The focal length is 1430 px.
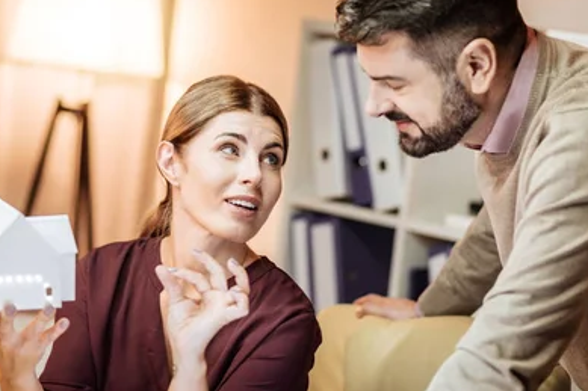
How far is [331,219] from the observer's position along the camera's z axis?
3.51m

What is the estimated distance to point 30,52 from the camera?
4116 millimetres

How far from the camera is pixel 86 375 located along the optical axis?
7.21 feet

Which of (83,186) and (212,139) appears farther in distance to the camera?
(83,186)

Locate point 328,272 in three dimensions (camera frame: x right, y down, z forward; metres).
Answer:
(0.09, 0.19, 3.53)

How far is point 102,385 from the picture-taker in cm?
222

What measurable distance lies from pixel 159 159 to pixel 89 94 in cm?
209

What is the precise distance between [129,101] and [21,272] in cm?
259

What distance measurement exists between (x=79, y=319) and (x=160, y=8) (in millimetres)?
2223

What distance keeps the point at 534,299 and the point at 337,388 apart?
1080mm

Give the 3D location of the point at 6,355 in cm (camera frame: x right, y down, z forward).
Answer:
(-39, 22, 192)

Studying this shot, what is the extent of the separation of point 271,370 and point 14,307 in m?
0.48

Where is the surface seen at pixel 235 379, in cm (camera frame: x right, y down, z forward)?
(-9, 28, 213)

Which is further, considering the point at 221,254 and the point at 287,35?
the point at 287,35

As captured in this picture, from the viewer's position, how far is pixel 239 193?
7.02 ft

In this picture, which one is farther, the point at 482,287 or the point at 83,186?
the point at 83,186

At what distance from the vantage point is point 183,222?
2212 mm

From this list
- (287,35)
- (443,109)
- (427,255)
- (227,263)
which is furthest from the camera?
(287,35)

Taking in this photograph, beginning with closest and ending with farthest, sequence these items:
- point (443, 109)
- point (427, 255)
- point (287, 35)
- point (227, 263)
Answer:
point (443, 109) < point (227, 263) < point (427, 255) < point (287, 35)

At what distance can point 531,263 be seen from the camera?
1.60m

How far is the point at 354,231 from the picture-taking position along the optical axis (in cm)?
353

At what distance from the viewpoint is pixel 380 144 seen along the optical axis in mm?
3368

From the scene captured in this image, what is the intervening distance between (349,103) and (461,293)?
1018 millimetres
